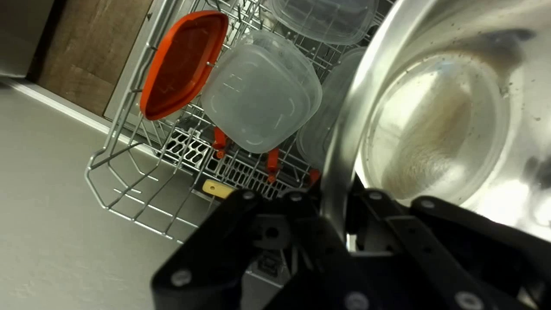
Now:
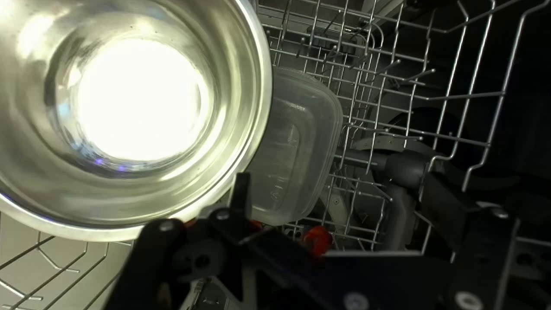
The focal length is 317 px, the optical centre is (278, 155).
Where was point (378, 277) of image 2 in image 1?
on the gripper
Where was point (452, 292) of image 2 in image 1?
on the gripper
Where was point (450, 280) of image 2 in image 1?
on the gripper
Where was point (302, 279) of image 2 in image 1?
on the gripper
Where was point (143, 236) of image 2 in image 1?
on the gripper
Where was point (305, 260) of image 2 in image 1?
on the gripper
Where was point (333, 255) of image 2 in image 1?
on the gripper
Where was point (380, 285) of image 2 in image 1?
on the gripper
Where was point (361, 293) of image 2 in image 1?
on the gripper
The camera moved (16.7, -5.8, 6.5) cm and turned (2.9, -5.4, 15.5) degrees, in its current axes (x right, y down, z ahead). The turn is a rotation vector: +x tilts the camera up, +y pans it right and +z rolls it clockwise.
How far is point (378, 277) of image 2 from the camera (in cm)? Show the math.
Same point in image 1: it moves with the camera, so can't triangulate
Depth by eye ≈ 8.7 cm
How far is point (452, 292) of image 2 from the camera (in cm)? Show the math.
Same point in image 1: it moves with the camera, so can't triangulate
Depth by eye ≈ 7.1 cm
